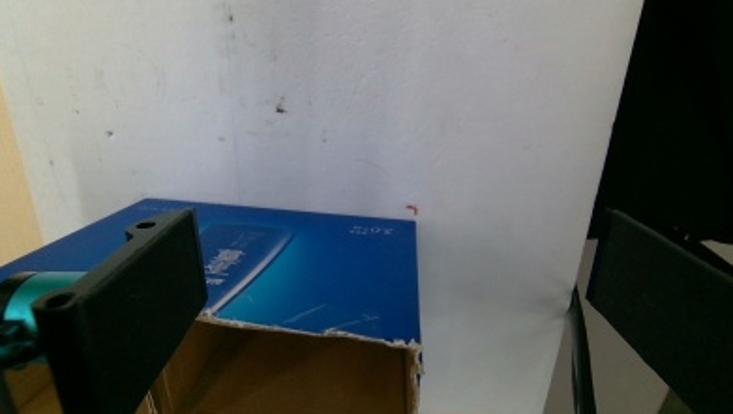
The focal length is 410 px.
<question>Can you tell how far the box at pixel (319, 270) is from the camera, in cm? Just the number.</question>
<answer>25.8</answer>
<question>What is the distance between the camera and pixel (643, 109), in cm? Just the number.</question>
<answer>36.9</answer>
<question>Work out how far pixel (490, 265) is from the camera's viewpoint. In cm, please. Just the number.</question>
<answer>35.8</answer>
<question>Depth of pixel (617, 77) from the viewer, in cm? Just the number.</question>
<answer>30.1</answer>
<question>Please determine how far apart pixel (559, 109) and the box at pixel (319, 270) are. In cm, please. Just the number.</question>
<answer>21.7</answer>
<question>Estimate the real-world distance between pixel (643, 109) and pixel (302, 29). In cm, please. Just the number.</question>
<answer>30.7</answer>
<question>What's the distance to pixel (302, 29) from the camera position, in cm? Just the number.</question>
<answer>30.6</answer>
<question>quick q: pixel (422, 120) under 78cm from the cam?</question>
<answer>Yes.</answer>
